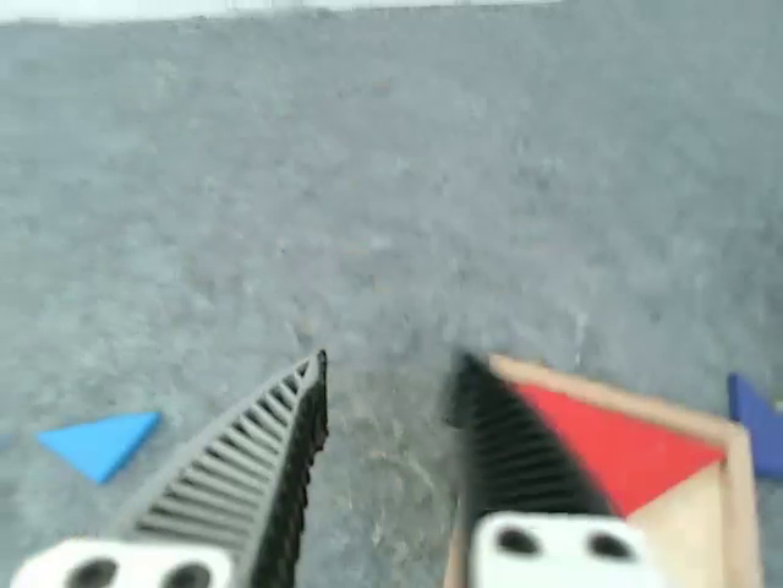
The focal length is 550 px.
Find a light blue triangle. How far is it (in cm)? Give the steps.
Location: (99, 442)
Endpoints: (98, 420), (111, 477)
Apparent size = √((111 − 98)² + (477 − 420)²) = 58 px
Actual size ≈ 2.3 cm
Depth = focal length × actual size / apparent size = 550 × 2.3 / 58 = 21.8 cm
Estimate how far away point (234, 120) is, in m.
0.28
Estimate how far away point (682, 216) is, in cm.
25.6
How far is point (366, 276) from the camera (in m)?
0.24
